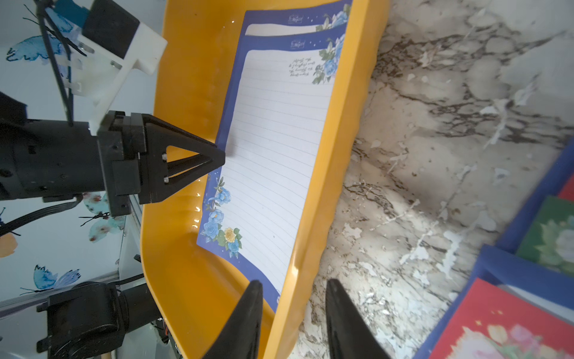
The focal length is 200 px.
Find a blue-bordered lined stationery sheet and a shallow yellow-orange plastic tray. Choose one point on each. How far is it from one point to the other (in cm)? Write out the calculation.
Blue-bordered lined stationery sheet: at (284, 75), depth ≈ 19.7 cm
Shallow yellow-orange plastic tray: at (196, 284), depth ≈ 25.8 cm
Offset across the image ≈ 24.9 cm
Depth offset = 25.8 - 19.7 = 6.1 cm
Total distance = sqrt(offset across the image^2 + depth offset^2) = sqrt(24.9^2 + 6.1^2) = 25.6 cm
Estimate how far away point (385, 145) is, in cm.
15.1
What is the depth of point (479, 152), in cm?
11.9
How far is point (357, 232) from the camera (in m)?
0.16
